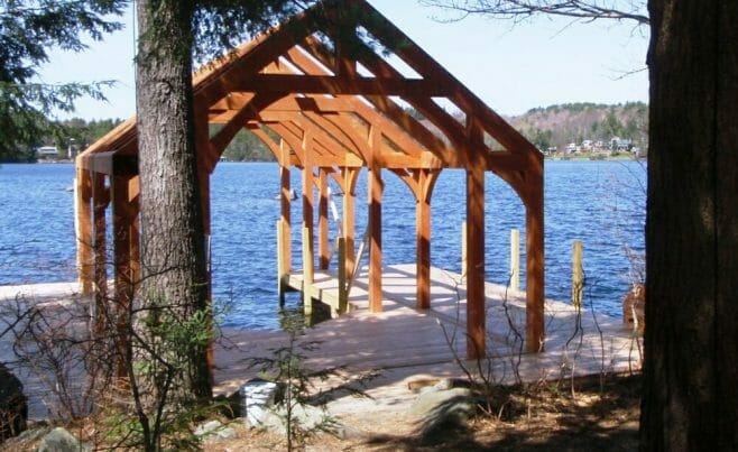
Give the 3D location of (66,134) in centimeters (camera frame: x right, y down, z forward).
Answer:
(-283, -86, 771)

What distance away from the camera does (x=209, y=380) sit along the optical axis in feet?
19.7

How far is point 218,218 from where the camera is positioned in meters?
42.8

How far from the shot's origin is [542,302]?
28.7ft

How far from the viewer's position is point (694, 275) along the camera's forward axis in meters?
3.25

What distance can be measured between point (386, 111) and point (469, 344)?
102 inches

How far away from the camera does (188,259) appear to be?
613 cm

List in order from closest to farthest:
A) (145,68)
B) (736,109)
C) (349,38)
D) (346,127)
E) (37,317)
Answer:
(736,109) → (37,317) → (145,68) → (349,38) → (346,127)

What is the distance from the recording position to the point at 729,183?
3168 millimetres

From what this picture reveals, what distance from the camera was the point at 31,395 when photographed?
23.0 feet

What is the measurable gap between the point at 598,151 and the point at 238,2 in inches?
255

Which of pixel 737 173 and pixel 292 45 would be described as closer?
pixel 737 173

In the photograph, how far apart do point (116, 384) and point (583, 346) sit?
5857 mm

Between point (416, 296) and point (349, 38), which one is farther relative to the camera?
point (416, 296)

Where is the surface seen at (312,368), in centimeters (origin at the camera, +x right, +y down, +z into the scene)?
(-55, 140, 807)

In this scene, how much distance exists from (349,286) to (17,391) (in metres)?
6.86

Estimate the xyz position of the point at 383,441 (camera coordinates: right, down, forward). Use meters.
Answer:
(0.10, 1.50, 5.72)

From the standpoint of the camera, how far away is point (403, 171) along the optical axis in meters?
11.8

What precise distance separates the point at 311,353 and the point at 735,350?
6082 millimetres

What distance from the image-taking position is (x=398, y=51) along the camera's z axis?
7883 millimetres

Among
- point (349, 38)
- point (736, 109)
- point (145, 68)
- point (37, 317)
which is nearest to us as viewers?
point (736, 109)

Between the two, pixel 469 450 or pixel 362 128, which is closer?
pixel 469 450

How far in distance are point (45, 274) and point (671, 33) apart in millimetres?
5630
